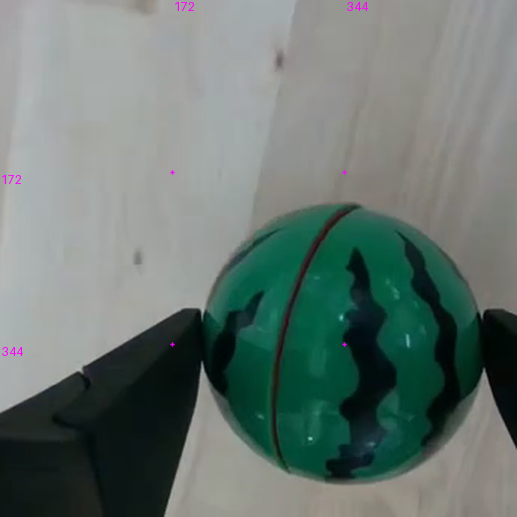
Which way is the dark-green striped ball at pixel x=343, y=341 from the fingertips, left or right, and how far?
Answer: Left: 0.1 inches
